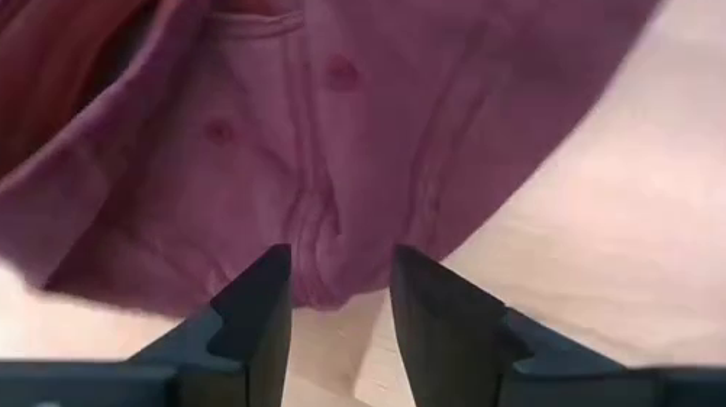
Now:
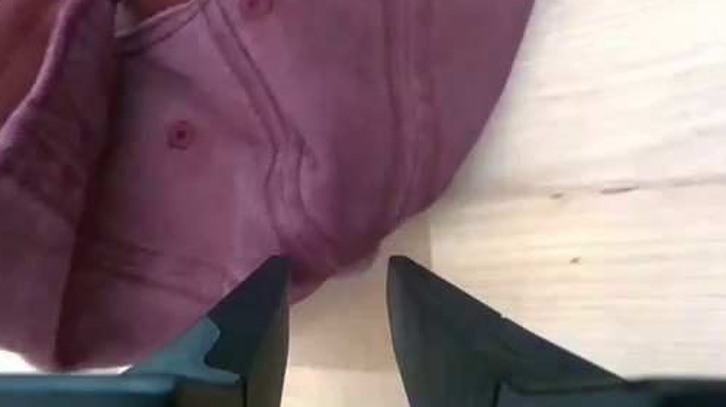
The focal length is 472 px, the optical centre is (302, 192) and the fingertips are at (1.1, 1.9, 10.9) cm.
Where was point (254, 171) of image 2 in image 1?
[277, 201]
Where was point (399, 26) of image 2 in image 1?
[436, 135]
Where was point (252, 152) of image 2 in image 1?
[279, 180]
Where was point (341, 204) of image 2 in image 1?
[345, 267]
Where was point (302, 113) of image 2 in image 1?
[341, 179]
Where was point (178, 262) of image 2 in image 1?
[174, 235]
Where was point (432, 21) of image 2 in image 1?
[461, 143]
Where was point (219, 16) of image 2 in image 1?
[296, 49]
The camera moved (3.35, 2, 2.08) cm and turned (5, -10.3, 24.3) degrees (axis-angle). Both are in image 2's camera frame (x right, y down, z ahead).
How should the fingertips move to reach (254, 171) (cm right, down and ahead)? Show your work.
Match in image 1: (277, 201)
Lens distortion: small
With the camera's turn undone = (277, 201) rotated by (-5, 10.3, -24.3) degrees = (375, 233)
Parallax in x = 375 - 254 = 121 px
Pixels from centre = 375 - 302 = 73 px
Depth = (focal length × move right - pixels from centre × move ahead) / parallax = (472 × 3.35 - 73 × 2.08) / 121 = (1581.2 - 151.84) / 121 = 1429.36 / 121 = 11.8 cm
Right of the camera = (x - centre x) × depth / focal length = (254 - 302) × 11.8 / 472 = -1.2 cm
Down from the camera = (y - centre y) × depth / focal length = (171 - 192) × 11.8 / 472 = -0.5 cm
Offset = (right, down, depth) - fingertips = (-1.2, -0.5, 11.8) - (1.1, 1.9, 10.9) = (-2.3, -2.4, 0.9) cm
Would closing now pinch that exact spot? no
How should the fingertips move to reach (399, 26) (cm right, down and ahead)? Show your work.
Match in image 1: (436, 135)
Lens distortion: small
With the camera's turn undone = (436, 135) rotated by (-5, 10.3, -24.3) degrees = (499, 102)
Parallax in x = 499 - 399 = 100 px
Pixels from centre = 499 - 302 = 197 px
Depth = (focal length × move right - pixels from centre × move ahead) / parallax = (472 × 3.35 - 197 × 2.08) / 100 = (1581.2 - 409.76) / 100 = 1171.44 / 100 = 11.7 cm
Right of the camera = (x - centre x) × depth / focal length = (399 - 302) × 11.7 / 472 = 2.4 cm
Down from the camera = (y - centre y) × depth / focal length = (26 - 192) × 11.7 / 472 = -4.1 cm
Offset = (right, down, depth) - fingertips = (2.4, -4.1, 11.7) - (1.1, 1.9, 10.9) = (1.3, -6.0, 0.8) cm
Would closing now pinch that exact spot? no
